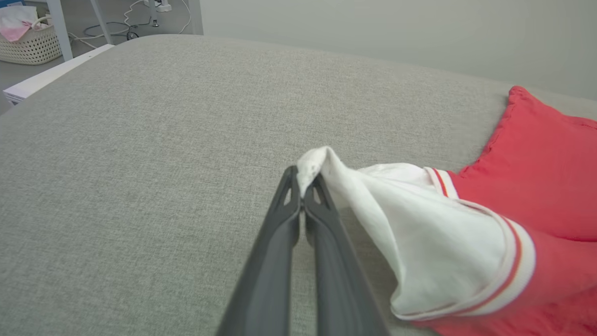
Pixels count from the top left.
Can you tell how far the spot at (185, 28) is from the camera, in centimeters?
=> 135.9
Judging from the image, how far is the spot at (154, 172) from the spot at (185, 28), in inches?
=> 60.5
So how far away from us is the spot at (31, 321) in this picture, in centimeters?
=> 12.0
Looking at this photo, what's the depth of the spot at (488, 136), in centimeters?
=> 25.9
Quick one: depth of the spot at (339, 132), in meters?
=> 0.235
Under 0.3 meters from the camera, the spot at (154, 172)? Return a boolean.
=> True
